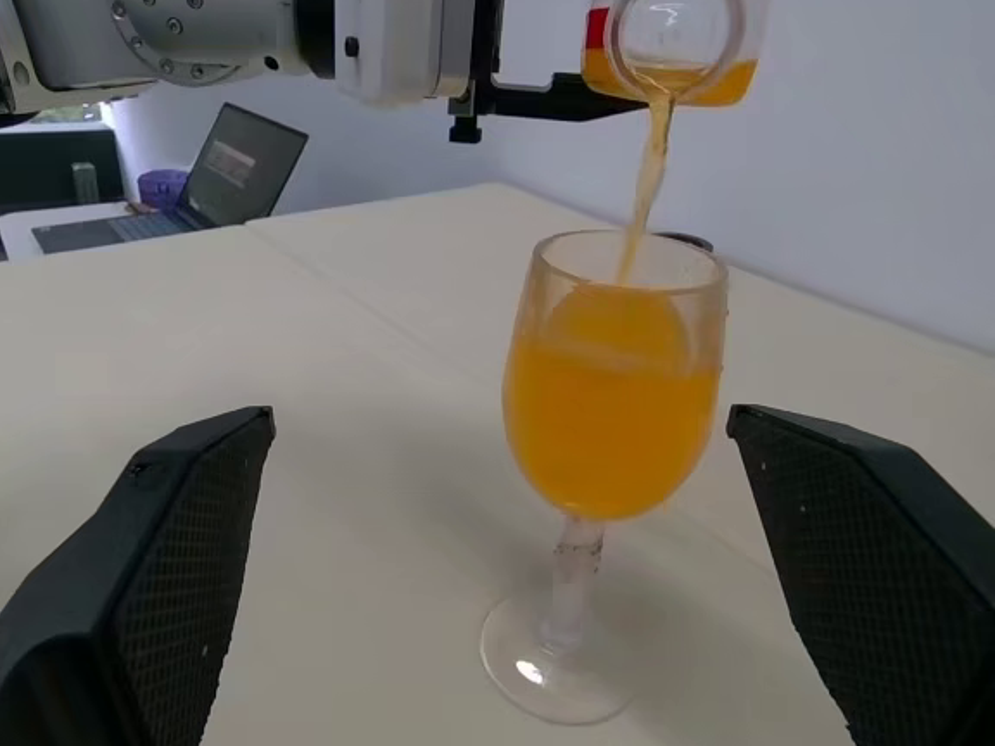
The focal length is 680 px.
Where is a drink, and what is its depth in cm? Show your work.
Position in the image: (608, 401)
Endpoints: (504, 385), (710, 419)
Span in pixels = √((710 − 504)² + (419 − 385)²) = 209 px
True span ≈ 6.0 cm
Distance from the camera = focal length × true span / span in pixels = 680 × 6.0 / 209 = 19.5 cm
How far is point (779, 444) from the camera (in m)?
0.090
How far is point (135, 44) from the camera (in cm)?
22.4
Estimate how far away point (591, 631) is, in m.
0.281
